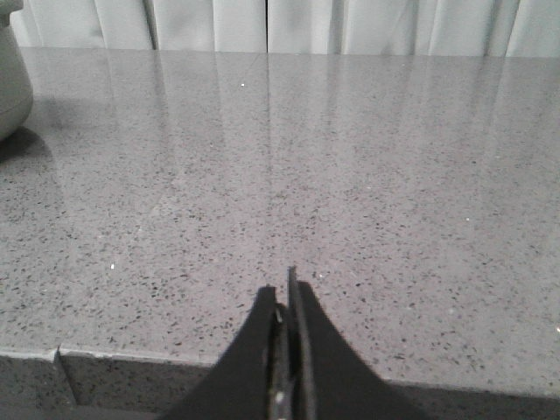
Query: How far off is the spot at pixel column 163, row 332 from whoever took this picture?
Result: 20.0 centimetres
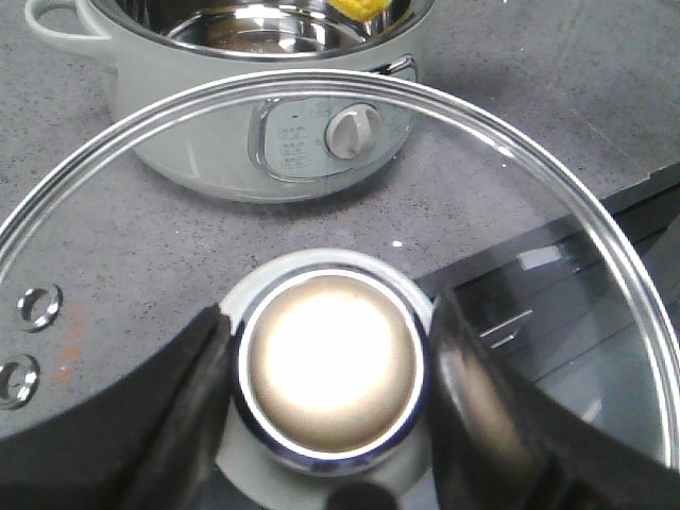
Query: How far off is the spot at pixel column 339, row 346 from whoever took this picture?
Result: 11.1 centimetres
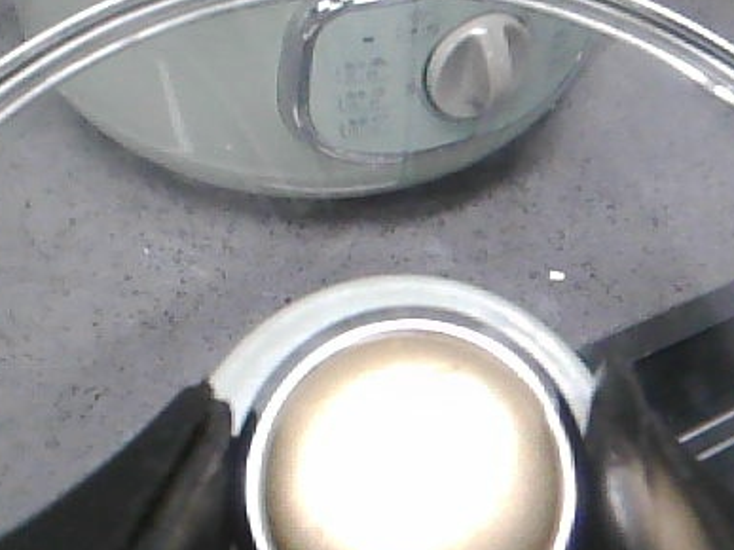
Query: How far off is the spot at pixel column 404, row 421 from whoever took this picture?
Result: 11.2 centimetres
